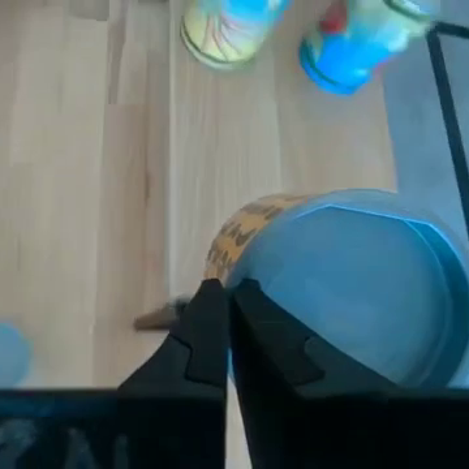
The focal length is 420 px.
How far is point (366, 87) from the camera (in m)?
0.371
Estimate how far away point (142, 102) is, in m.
0.482
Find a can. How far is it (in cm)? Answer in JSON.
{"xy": [227, 25], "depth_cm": 29.7}
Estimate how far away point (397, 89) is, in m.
1.746
